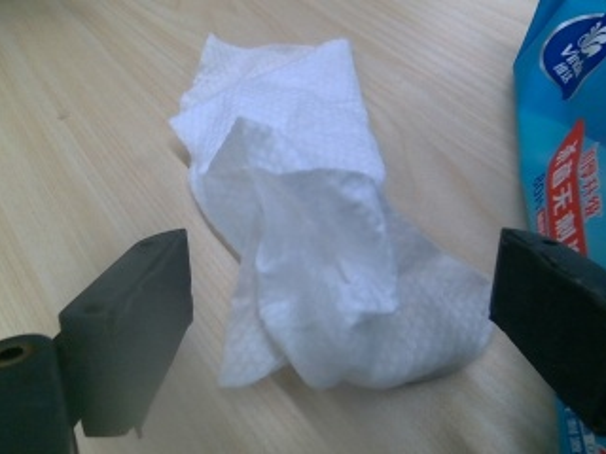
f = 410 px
Does the gap between the lens and the surface at (226, 36) exceed 120 millimeters? Reply YES or NO. YES
Does the gap between the lens and the wipe at (313, 256) exceed 60 millimeters? Reply YES or NO. YES
Does the gap between the lens and the surface at (491, 207) exceed 270 millimeters? Reply YES or NO. NO
Does the gap between the lens and the surface at (40, 322) exceed 100 millimeters? Reply YES or NO. YES
Does the gap between the lens and the surface at (277, 112) exceed 70 millimeters? Reply YES or NO. YES
Does the gap between the lens and the surface at (436, 129) exceed 100 millimeters? Reply YES or NO. YES
